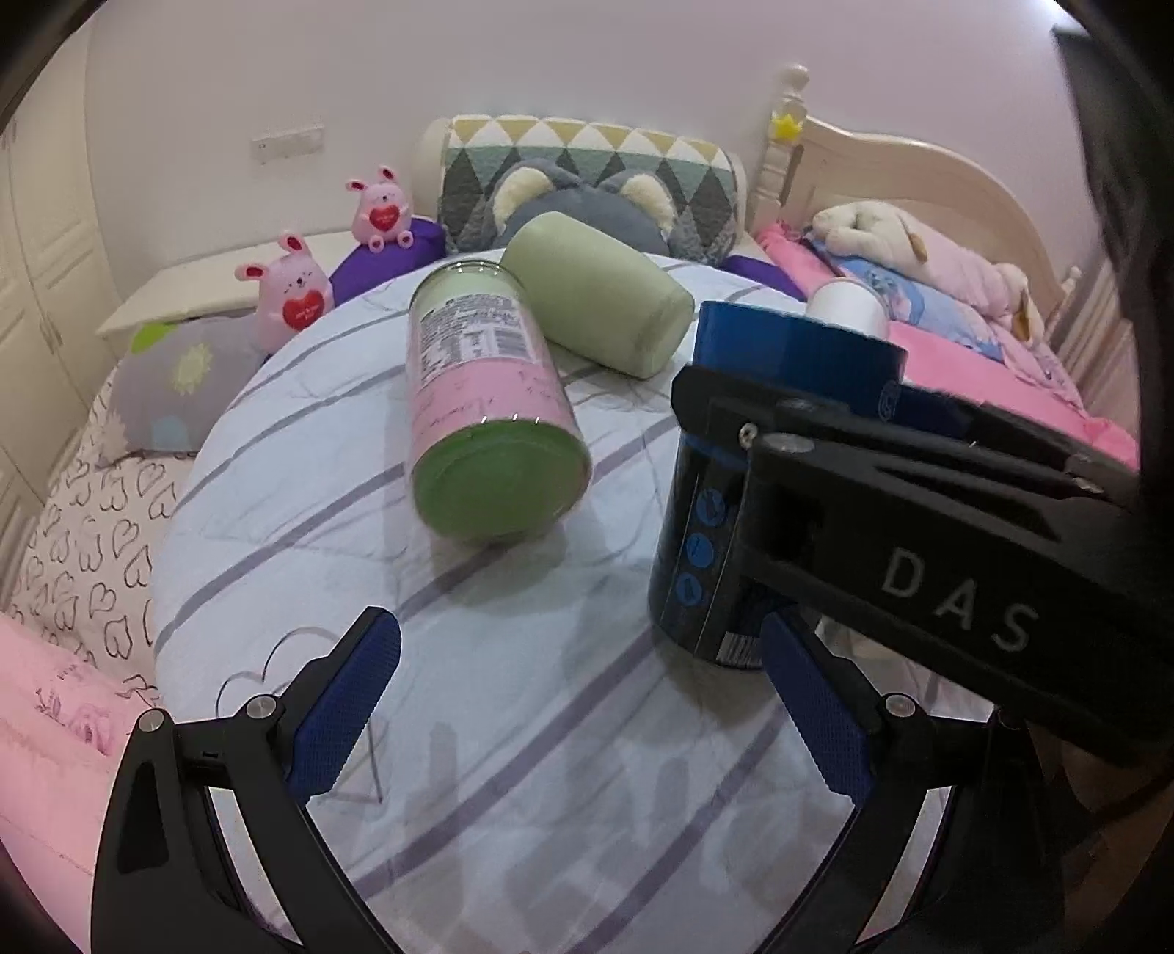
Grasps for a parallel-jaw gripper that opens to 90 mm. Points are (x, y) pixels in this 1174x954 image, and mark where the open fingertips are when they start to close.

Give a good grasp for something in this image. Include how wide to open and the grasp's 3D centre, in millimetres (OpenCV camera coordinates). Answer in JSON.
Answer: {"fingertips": [[387, 384], [561, 368]], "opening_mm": 79, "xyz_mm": [-45, -48, 194]}

